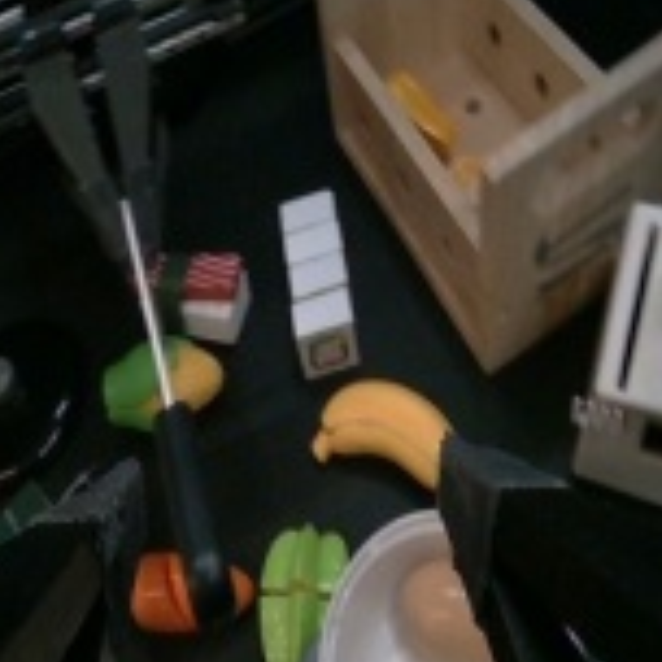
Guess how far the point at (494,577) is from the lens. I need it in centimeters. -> From the viewpoint of this photo, the point at (494,577) is 12.4 cm away.
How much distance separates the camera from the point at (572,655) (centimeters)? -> From where the picture was taken, the point at (572,655) is about 11.7 cm away.
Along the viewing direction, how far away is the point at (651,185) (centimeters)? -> The estimated depth of the point at (651,185) from the camera is 38.5 cm.
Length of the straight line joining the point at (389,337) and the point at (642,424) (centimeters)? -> The real-world distance between the point at (389,337) and the point at (642,424) is approximately 16.4 cm.
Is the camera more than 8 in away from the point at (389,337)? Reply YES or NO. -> YES
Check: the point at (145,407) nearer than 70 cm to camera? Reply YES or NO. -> YES
